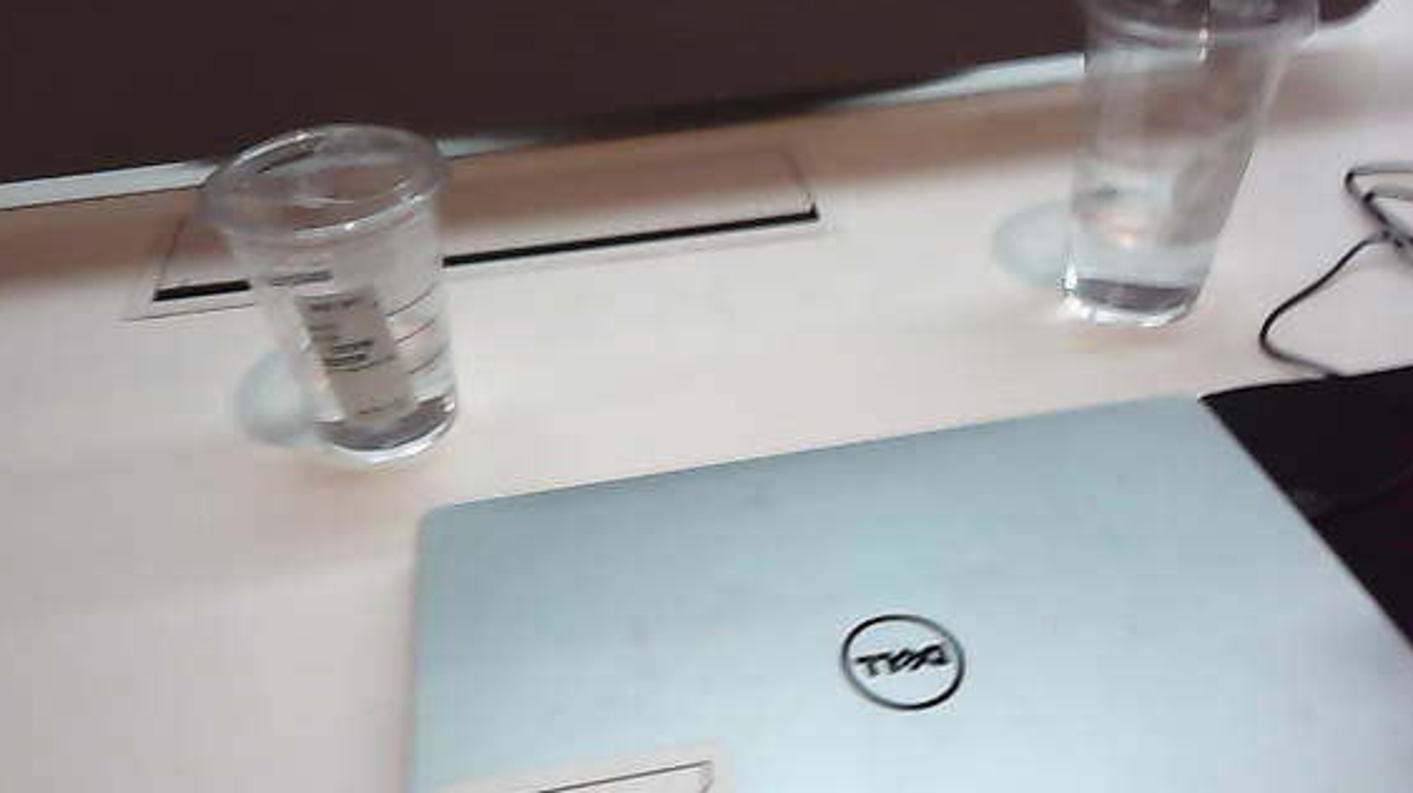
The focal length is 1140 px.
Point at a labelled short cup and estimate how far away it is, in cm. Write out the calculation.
Location: (337, 292)
Edge pixels: (320, 129), (338, 452)
Size in pixels = √((338 - 320)² + (452 - 129)²) = 324 px
Actual size ≈ 13.9 cm
Distance = focal length · actual size / size in pixels = 1140 · 13.9 / 324 = 48.9 cm
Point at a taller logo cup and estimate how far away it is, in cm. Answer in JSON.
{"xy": [1168, 131], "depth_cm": 48.7}
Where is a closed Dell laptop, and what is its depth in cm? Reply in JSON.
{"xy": [934, 703], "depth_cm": 36.4}
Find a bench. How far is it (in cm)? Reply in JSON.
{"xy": [79, 681], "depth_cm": 42.0}
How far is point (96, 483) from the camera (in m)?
0.511
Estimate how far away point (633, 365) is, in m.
0.557
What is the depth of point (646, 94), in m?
0.719
